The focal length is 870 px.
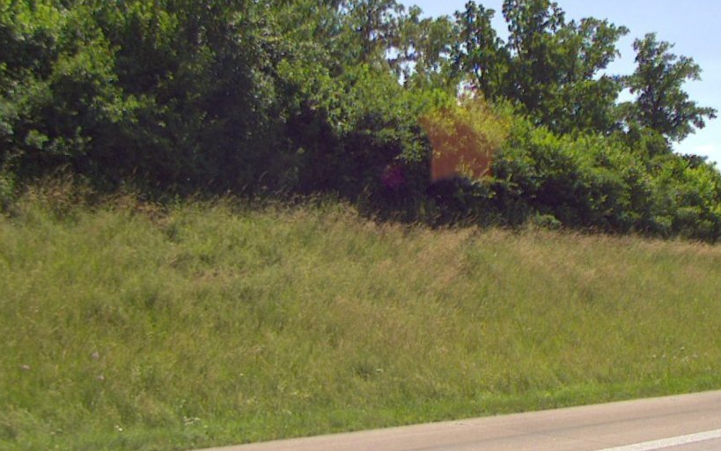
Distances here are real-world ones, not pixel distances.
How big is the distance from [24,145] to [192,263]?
14.1 feet

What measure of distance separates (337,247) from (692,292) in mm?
12923

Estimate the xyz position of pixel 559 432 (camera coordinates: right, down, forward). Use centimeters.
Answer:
(234, 233, 1006)

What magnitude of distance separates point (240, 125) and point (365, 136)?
3.45 m

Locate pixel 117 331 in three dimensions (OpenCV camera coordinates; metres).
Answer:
(-3.77, 1.59, 13.59)

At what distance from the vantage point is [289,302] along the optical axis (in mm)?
16189

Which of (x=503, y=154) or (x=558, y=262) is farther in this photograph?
(x=503, y=154)

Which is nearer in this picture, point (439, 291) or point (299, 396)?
point (299, 396)

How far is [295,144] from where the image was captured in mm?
23118

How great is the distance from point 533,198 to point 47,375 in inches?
796

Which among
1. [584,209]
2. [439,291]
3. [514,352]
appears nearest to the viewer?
[514,352]

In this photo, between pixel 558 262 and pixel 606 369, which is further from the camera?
pixel 558 262

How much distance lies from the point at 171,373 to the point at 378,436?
157 inches

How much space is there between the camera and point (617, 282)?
23966mm

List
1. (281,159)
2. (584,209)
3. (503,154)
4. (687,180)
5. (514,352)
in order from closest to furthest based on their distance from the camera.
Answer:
(514,352) → (281,159) → (503,154) → (584,209) → (687,180)

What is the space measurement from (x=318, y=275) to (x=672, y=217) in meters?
19.1

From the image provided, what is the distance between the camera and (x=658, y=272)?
27089 mm

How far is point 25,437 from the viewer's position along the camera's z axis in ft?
29.8

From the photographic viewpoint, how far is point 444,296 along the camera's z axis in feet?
63.0

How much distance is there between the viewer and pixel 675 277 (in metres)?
27.4

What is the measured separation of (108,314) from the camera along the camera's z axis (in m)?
13.4

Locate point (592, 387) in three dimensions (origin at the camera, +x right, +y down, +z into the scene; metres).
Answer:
(4.16, 2.80, 15.44)

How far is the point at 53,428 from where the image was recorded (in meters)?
10.7
